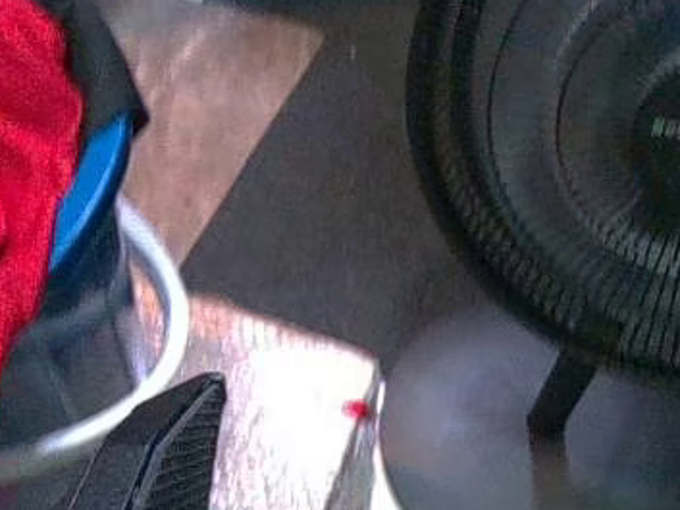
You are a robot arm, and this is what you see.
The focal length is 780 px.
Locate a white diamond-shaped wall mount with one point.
I don't see a white diamond-shaped wall mount.
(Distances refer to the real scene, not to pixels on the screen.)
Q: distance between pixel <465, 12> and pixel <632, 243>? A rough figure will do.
6 inches
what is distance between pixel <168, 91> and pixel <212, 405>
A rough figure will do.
37 inches
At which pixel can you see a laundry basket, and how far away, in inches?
<108, 328>, 15 inches
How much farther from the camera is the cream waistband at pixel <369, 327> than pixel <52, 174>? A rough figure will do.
The camera can't see the cream waistband from here.
